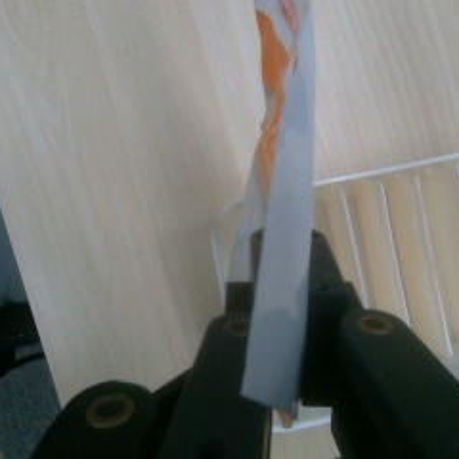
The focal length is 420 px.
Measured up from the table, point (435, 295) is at 5cm.
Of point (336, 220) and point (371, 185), point (336, 220) is lower.
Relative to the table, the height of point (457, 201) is 5cm.
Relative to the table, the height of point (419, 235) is 5cm.
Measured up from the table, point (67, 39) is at 0cm.
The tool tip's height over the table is 22cm.
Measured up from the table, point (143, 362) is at 0cm.
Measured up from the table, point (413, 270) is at 4cm.
